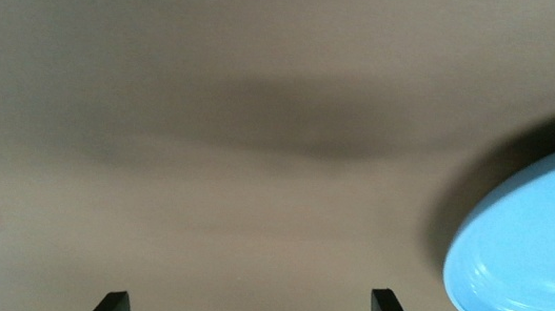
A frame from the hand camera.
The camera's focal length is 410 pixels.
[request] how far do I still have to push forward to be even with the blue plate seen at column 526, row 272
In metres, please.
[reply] 0.078
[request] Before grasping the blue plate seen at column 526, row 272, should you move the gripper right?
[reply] yes
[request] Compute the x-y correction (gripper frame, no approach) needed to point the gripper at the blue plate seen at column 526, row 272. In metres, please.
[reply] 0.162 right, 0.026 down
